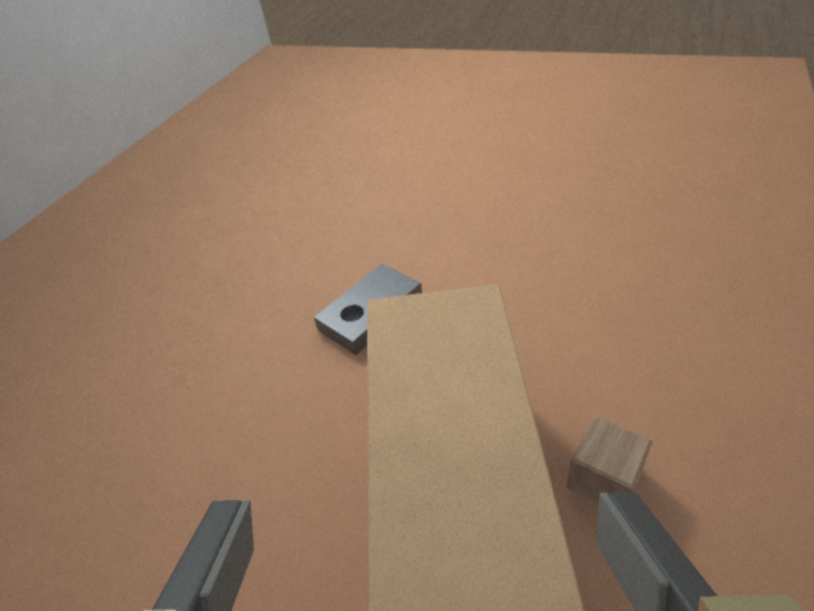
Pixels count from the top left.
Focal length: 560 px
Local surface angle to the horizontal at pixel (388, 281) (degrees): 0
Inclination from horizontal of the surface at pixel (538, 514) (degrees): 0
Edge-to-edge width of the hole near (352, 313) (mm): 18
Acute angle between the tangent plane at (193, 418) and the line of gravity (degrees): 90
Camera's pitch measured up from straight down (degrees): 46
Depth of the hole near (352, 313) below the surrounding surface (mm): 9
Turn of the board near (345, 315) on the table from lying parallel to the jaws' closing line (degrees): 47
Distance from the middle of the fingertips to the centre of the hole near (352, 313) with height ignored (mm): 215
